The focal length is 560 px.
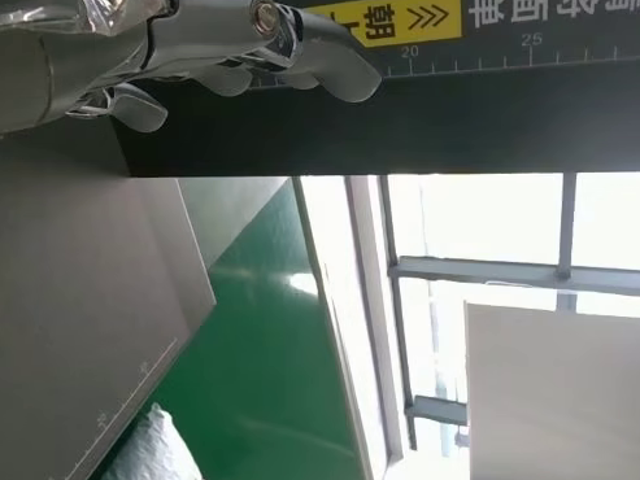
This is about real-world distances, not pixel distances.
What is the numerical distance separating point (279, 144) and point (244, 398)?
0.368m

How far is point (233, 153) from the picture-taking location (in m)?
0.320

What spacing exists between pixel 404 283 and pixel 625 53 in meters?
2.932

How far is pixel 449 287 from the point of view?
3045 millimetres

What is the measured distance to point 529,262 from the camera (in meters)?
2.801

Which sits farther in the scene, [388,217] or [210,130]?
[388,217]

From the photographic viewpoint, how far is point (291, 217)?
0.749 metres

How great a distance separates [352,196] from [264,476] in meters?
2.175

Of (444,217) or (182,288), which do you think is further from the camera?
(444,217)

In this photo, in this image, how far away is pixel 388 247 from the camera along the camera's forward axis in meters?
3.030

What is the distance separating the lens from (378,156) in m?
0.290

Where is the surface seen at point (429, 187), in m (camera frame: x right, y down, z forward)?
(0.511, -0.256, 2.804)

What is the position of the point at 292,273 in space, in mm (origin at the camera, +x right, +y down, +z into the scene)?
(-39, 43, 746)

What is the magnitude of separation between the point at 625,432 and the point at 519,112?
9.434 ft

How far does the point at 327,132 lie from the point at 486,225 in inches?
102.87

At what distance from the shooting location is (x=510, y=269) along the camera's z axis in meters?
2.830

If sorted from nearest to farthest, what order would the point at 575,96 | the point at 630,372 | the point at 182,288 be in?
the point at 575,96
the point at 182,288
the point at 630,372

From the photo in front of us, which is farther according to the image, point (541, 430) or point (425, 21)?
point (541, 430)

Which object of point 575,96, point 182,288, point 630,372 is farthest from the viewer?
point 630,372

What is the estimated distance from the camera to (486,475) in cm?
315.7

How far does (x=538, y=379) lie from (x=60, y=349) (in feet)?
9.125

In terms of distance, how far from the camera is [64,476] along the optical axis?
307 mm

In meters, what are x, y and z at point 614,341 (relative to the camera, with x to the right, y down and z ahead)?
(1.209, 0.422, 2.543)
